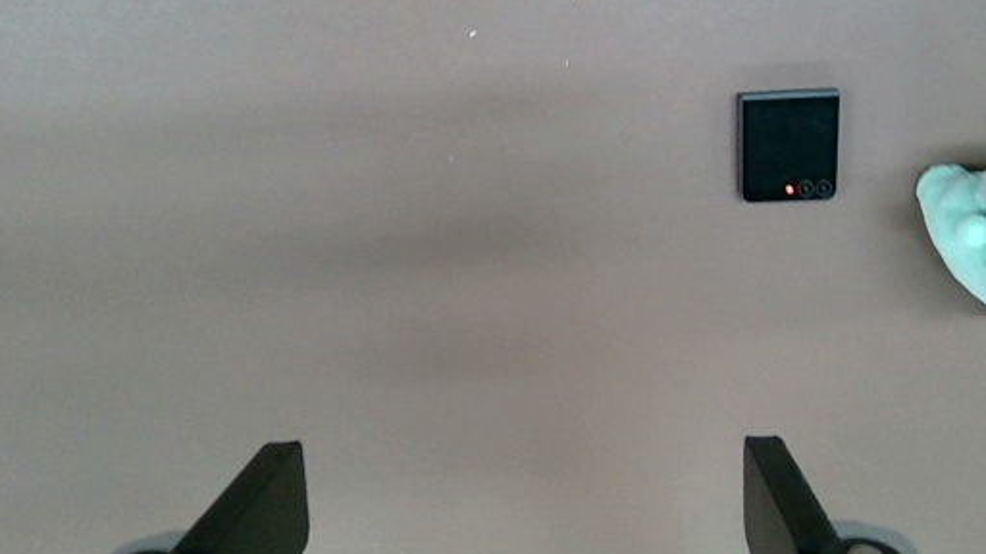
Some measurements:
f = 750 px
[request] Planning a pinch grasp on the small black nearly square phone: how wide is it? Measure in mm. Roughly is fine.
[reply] ~72 mm
